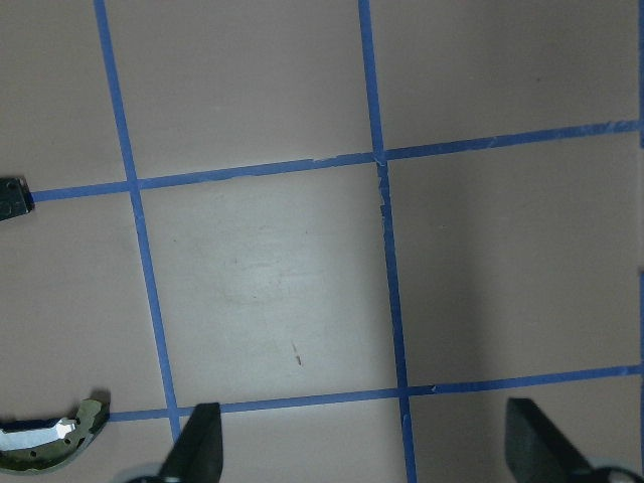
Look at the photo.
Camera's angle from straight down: 10°
